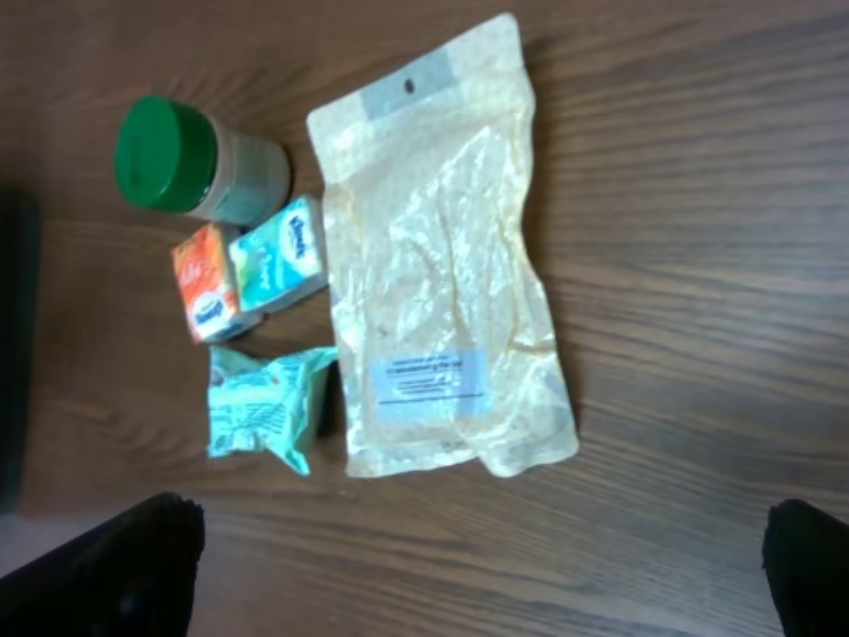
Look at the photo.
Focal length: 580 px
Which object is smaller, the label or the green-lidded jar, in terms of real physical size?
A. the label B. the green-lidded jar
A.
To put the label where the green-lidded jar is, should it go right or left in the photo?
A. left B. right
A.
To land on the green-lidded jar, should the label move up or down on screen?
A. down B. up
B.
